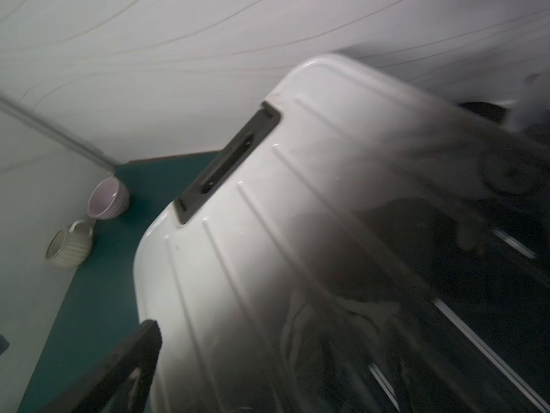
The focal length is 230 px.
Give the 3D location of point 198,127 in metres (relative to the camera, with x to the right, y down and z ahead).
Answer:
(-0.187, -0.179, 0.552)

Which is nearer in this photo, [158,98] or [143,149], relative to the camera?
[158,98]

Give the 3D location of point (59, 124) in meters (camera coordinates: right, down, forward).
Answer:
(-0.617, -0.217, 0.621)

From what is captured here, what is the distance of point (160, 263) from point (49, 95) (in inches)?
22.90

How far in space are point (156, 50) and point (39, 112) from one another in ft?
1.585

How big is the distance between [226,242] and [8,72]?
67.4cm

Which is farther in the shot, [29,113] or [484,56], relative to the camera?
[29,113]

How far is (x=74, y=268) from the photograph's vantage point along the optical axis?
65.6 centimetres

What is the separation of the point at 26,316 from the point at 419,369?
2.850 ft

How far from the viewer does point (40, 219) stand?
59.6 centimetres

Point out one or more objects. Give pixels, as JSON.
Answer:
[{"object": "white shell", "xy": [252, 232]}]

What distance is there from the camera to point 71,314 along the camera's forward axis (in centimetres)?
58.0

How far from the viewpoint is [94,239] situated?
0.665 m

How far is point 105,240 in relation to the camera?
0.645 metres

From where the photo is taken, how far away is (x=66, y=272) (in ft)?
2.103

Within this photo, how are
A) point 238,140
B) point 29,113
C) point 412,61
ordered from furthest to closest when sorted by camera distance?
point 29,113 → point 412,61 → point 238,140

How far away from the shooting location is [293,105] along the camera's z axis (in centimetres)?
27.8

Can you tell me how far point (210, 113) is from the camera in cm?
50.7
